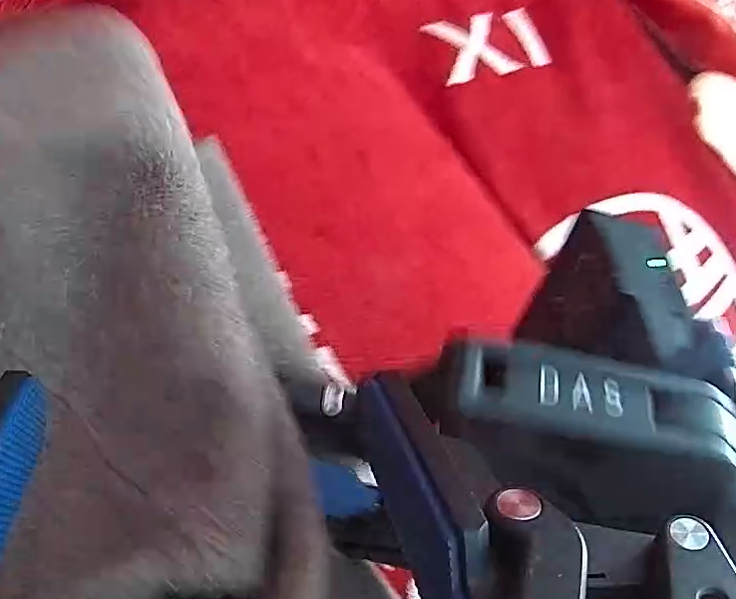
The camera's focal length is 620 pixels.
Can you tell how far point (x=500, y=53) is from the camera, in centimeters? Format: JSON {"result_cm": 44.2}
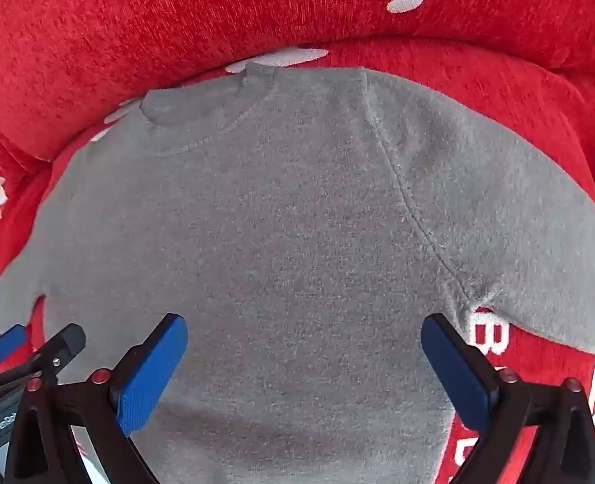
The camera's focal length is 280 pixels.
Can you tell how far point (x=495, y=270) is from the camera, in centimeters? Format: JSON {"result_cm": 16.1}
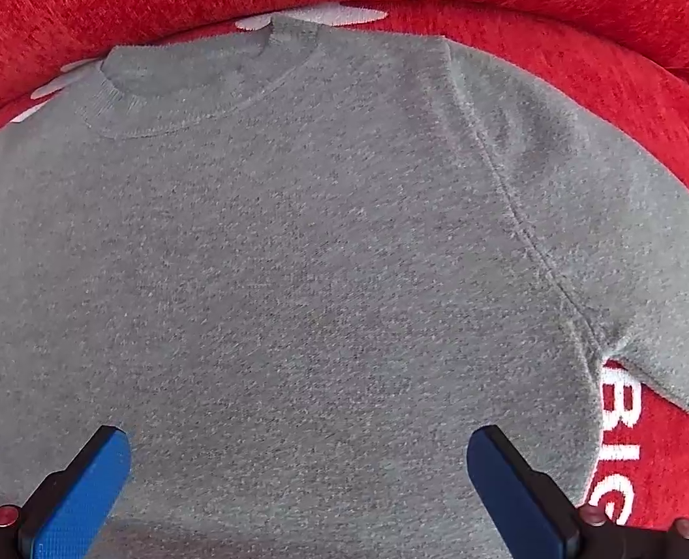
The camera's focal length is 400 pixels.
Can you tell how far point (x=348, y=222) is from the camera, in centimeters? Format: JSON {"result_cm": 19.7}
